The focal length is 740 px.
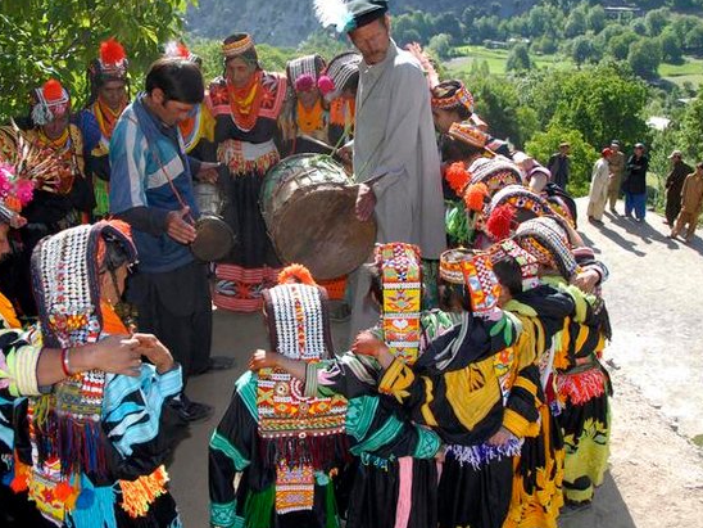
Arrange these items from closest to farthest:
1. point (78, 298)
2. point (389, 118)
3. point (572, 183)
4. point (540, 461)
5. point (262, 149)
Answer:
point (78, 298), point (540, 461), point (389, 118), point (262, 149), point (572, 183)

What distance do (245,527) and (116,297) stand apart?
122 centimetres

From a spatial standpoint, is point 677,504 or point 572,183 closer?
point 677,504

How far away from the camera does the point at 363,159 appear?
16.4ft

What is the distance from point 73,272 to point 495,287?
1.72m

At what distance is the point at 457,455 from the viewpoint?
340 cm

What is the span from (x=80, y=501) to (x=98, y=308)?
739mm

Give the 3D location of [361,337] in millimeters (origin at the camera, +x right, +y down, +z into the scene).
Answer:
(37, 300, 3070)

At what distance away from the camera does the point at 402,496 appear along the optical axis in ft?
10.7

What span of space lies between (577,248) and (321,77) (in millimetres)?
3085

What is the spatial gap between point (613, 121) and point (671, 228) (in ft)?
145

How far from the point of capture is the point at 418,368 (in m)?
3.18

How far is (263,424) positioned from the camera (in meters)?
3.06

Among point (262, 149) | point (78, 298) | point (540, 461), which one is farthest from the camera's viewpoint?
point (262, 149)

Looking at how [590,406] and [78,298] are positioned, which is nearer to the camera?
[78,298]

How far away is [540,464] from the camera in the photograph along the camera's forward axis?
159 inches

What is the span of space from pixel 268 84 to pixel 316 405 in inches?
145

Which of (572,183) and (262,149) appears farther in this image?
(572,183)

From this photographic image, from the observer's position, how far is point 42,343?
2501mm

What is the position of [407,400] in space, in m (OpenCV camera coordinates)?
(0.24, 0.58, 3.22)

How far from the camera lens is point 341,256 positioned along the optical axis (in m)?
4.97

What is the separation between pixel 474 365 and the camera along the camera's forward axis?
3216mm

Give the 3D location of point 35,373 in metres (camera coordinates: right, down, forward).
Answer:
(-1.07, 0.37, 2.44)
